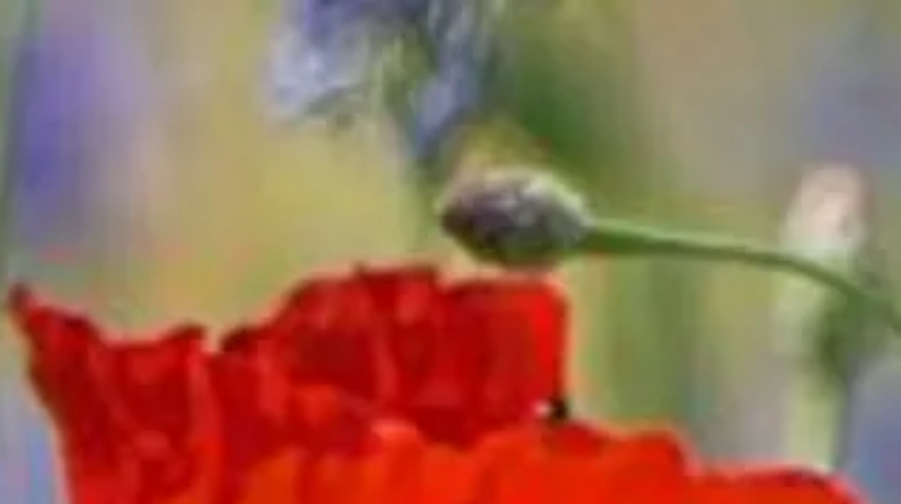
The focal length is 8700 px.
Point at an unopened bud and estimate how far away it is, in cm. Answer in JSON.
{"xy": [842, 250], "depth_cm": 76.0}
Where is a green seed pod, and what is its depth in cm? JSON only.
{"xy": [517, 219], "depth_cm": 68.1}
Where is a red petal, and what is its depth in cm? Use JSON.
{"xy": [284, 383], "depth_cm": 63.8}
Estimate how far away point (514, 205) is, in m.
0.681
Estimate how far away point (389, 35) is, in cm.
82.8
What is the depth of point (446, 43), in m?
0.828
